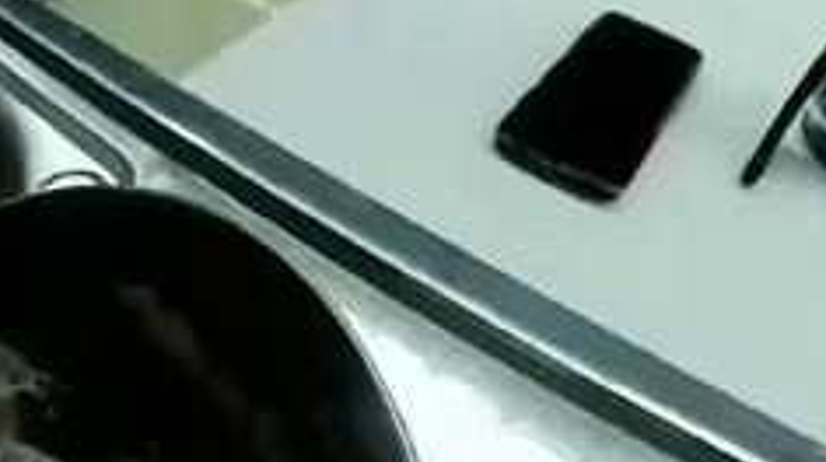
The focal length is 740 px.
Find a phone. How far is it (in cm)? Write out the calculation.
Position in the image: (582, 127)
Opposite edges: (546, 72), (657, 138)
Span in the image = √((657 - 546)² + (138 - 72)²) = 129 px
True span ≈ 7.5 cm
Distance = focal length × true span / span in the image = 740 × 7.5 / 129 = 43.0 cm
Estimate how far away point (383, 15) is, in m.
0.47
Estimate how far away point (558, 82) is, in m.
0.42
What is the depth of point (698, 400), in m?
0.24
